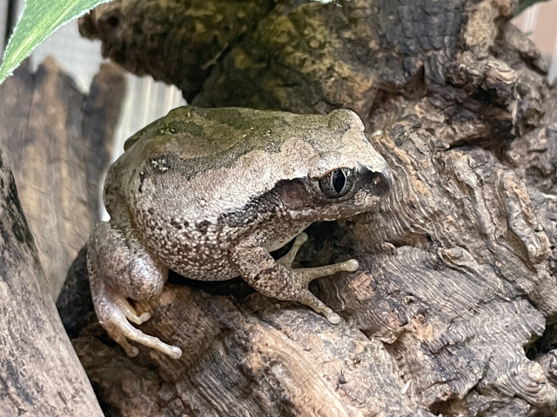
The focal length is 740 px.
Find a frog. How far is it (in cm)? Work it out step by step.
Pixel: (225, 208)
Edge pixels: (87, 268), (379, 132)
Size in the image = √((379 - 87)² + (268 - 132)²) = 322 px
Physical size ≈ 5.4 cm
Distance = focal length × physical size / size in the image = 740 × 5.4 / 322 = 12.4 cm
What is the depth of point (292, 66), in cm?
14.0
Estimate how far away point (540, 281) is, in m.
0.120
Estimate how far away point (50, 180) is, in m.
0.165
